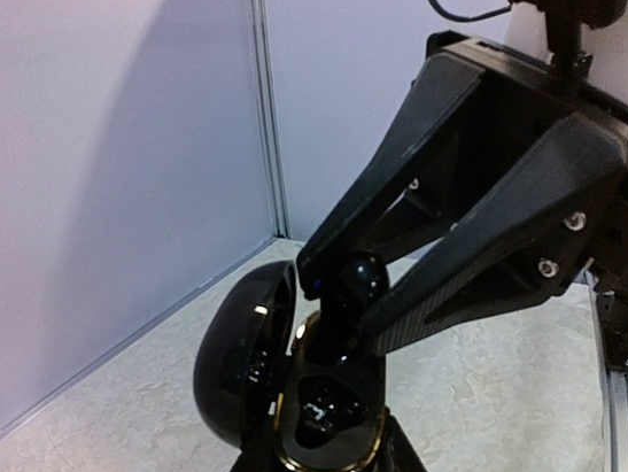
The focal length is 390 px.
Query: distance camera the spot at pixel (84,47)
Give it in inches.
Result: 19.2 inches.
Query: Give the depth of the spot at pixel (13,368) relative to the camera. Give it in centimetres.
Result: 44.3 centimetres.
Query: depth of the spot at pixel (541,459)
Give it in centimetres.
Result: 33.1 centimetres.
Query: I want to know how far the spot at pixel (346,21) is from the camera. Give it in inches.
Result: 28.5 inches.
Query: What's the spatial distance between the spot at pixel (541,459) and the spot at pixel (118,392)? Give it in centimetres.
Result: 56.1 centimetres.
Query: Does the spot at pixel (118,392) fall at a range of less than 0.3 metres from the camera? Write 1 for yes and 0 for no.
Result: 0
